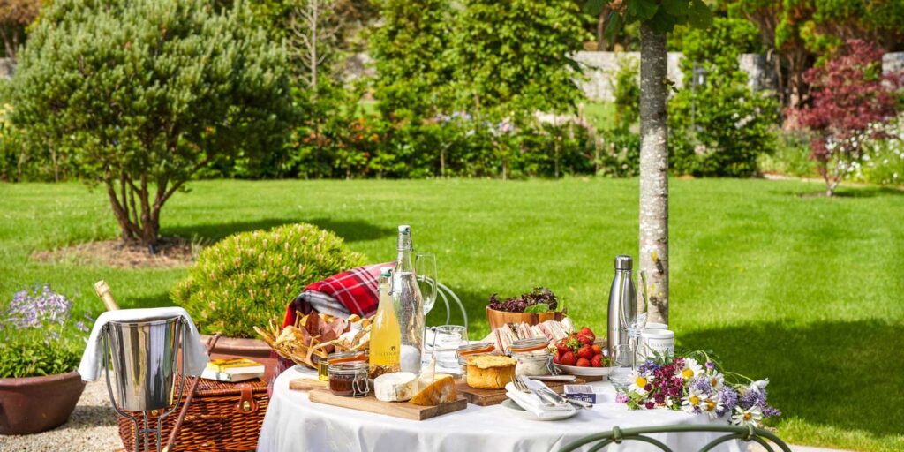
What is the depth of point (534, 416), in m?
2.59
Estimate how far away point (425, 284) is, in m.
3.06
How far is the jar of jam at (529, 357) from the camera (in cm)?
297.5
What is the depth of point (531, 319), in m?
3.47
